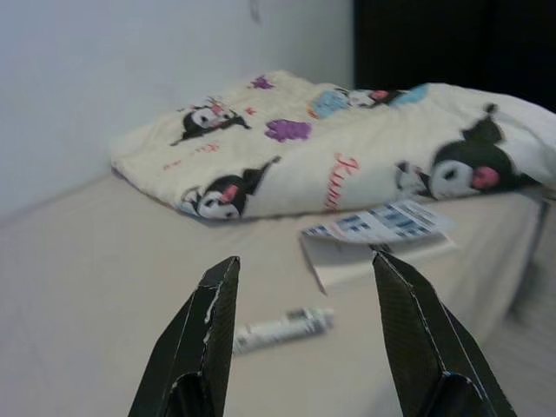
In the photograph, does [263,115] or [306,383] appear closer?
[306,383]

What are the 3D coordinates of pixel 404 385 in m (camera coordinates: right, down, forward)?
(0.030, 0.042, 0.085)

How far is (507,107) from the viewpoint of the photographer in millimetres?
605

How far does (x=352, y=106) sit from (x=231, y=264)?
888 millimetres

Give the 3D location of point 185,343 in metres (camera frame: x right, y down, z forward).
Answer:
(-0.020, 0.028, 0.074)

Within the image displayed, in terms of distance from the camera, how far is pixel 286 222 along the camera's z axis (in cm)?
63.9

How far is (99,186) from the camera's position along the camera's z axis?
0.887 meters

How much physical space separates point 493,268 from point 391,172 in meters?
0.206

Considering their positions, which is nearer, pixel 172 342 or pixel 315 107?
pixel 172 342

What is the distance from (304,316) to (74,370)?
0.979ft

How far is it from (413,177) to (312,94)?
20.85 inches

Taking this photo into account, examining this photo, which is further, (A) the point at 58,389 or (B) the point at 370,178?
(B) the point at 370,178

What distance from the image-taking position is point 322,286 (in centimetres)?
47.8

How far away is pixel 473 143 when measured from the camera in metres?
0.575

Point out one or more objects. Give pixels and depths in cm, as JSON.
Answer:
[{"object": "small white tube", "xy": [282, 327], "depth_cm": 43.3}]

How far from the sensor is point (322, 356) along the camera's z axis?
39.9 centimetres

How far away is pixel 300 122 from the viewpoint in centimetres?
84.2

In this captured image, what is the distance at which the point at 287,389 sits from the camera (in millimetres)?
375
